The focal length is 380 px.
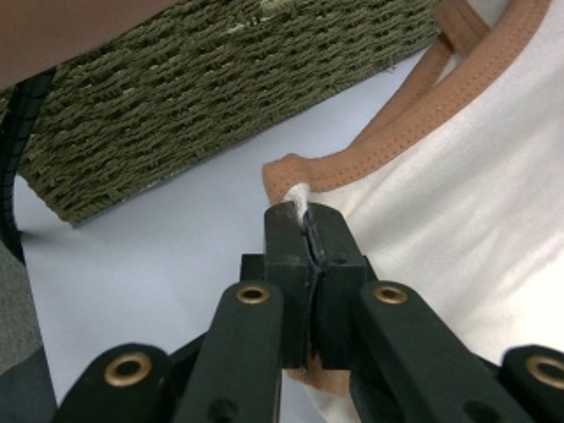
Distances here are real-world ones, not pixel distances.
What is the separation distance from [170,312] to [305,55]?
170 millimetres

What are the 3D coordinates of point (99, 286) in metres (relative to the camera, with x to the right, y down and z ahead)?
(-0.095, 0.039, 0.195)

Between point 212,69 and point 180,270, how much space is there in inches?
4.39

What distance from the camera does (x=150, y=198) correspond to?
230 mm

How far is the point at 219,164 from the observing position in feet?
0.79

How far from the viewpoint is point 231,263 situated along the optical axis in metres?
0.19

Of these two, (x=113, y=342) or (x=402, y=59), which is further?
(x=402, y=59)

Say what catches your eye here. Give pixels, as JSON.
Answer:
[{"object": "bag", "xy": [512, 192]}]

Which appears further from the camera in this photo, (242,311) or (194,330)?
(194,330)

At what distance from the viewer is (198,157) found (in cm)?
23.9

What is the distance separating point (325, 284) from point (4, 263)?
1.30 metres

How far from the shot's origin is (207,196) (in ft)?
0.74

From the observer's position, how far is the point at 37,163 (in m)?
0.19

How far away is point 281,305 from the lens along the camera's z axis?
6.8 centimetres

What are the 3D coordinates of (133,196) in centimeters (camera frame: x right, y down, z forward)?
(-9.2, -0.9, 23.3)

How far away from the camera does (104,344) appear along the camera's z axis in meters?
0.17

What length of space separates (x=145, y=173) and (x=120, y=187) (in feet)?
0.06

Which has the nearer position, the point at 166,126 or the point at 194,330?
the point at 194,330
